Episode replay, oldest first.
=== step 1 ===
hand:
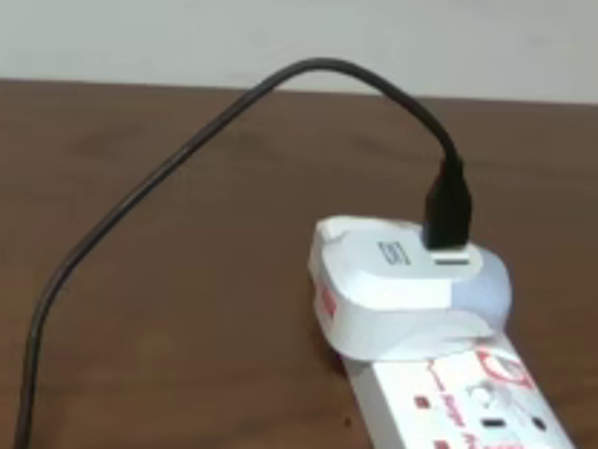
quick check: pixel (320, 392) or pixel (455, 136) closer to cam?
Pixel (320, 392).
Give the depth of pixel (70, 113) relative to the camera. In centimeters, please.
About 57.0 cm.
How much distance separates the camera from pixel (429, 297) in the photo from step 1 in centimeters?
About 35.7 cm.
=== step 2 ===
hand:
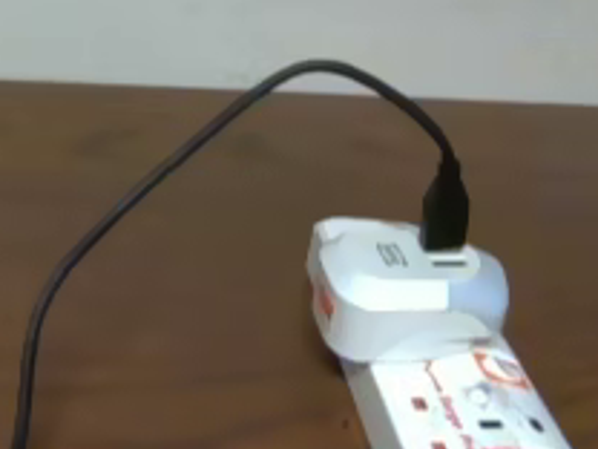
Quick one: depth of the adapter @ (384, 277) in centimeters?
About 35.7 cm.
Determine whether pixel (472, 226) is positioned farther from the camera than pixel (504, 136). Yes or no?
No.
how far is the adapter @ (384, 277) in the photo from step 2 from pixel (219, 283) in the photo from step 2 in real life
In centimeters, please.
About 10.6 cm.
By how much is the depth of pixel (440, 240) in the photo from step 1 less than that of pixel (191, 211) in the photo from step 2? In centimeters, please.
12.0 cm.
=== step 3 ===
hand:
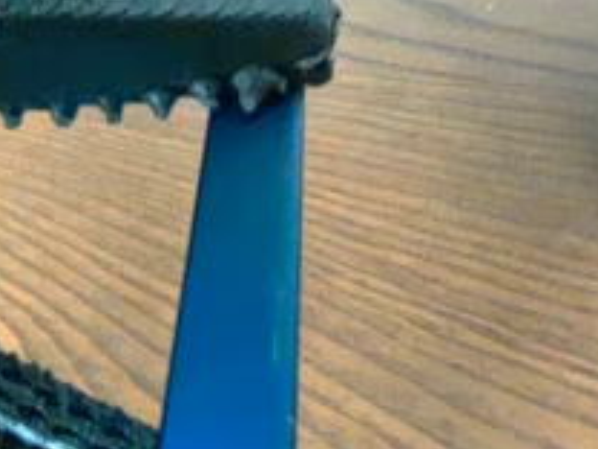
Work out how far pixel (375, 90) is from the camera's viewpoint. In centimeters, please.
About 42.1 cm.
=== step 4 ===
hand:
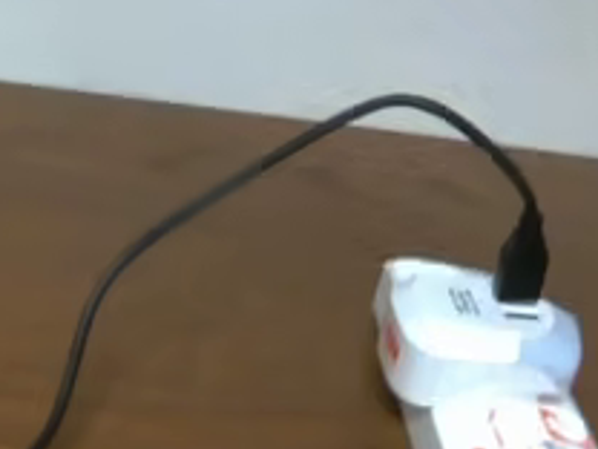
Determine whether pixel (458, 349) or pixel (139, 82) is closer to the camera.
Pixel (458, 349).
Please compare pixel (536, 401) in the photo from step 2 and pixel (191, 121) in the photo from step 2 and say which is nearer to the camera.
Pixel (536, 401) in the photo from step 2.
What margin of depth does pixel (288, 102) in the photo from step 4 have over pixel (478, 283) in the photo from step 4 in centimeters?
About 26.2 cm.
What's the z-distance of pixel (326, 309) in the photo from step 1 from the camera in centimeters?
About 37.1 cm.
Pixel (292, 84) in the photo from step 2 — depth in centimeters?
About 64.8 cm.
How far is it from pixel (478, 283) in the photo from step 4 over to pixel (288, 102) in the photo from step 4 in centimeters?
About 29.2 cm.
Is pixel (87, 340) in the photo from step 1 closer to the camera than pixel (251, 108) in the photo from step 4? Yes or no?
Yes.
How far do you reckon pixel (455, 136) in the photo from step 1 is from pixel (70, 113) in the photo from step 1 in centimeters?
About 24.5 cm.
